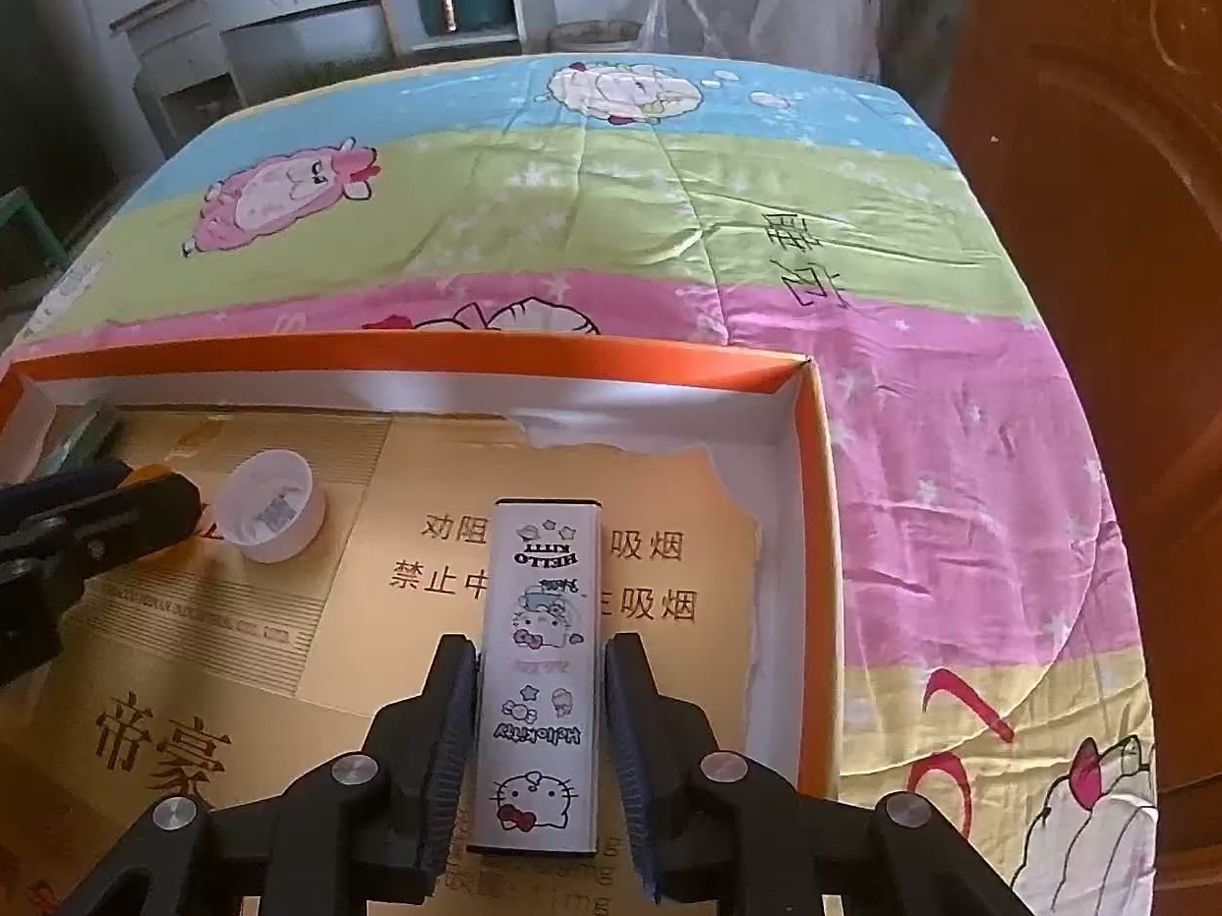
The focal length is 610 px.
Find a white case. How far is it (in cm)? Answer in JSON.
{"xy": [537, 761], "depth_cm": 10.6}
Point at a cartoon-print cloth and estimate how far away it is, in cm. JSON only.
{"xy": [663, 198], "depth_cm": 22.3}
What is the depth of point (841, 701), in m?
0.090
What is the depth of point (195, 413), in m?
0.185
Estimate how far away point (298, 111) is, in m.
0.348
